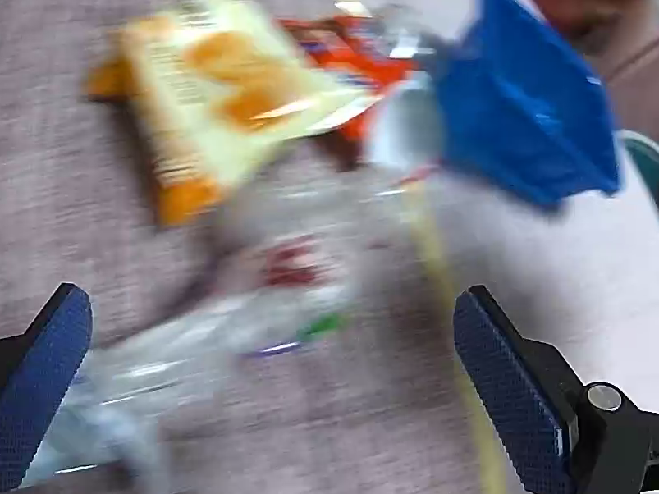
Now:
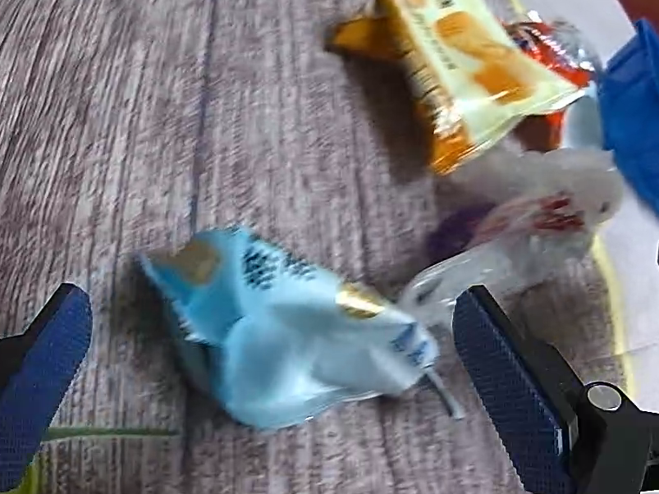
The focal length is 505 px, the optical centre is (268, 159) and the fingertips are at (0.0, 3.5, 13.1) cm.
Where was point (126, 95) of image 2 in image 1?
out of view
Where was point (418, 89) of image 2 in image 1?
[143, 136]
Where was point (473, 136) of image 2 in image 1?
[220, 175]
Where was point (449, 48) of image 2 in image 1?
[201, 78]
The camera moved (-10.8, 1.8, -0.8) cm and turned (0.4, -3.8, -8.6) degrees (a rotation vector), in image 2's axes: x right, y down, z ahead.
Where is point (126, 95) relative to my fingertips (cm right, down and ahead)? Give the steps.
In image 1: out of view, so can't triangulate
Estimated depth ≈ 22.5 cm
Right of the camera ≈ -6.5 cm
Down from the camera ≈ -3.0 cm
Offset = (right, down, depth) - fingertips = (-6.5, -3.0, 22.5) - (0.0, 3.5, 13.1) = (-6.5, -6.5, 9.4) cm
Between the fingers? no
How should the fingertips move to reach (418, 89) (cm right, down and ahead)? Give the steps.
In image 1: (143, 136)
Lens distortion: small
Without the rotation = (143, 136) rotated by (-0.4, 3.8, 8.6) degrees = (182, 124)
Parallax in x = 182 - 418 = -236 px
Pixels from centre = 182 - 268 = -86 px
Depth = (focal length × move right - pixels from centre × move ahead) / parallax = (505 × (-10.8) - (-86) × (-0.8)) / (-236) = (-5454 - 68.8) / (-236) = -5522.8 / (-236) = 23.4 cm
Right of the camera ≈ 7.2 cm
Down from the camera ≈ -3.4 cm
Offset = (right, down, depth) - fingertips = (7.2, -3.4, 23.4) - (0.0, 3.5, 13.1) = (7.2, -6.9, 10.3) cm
Between the fingers? no
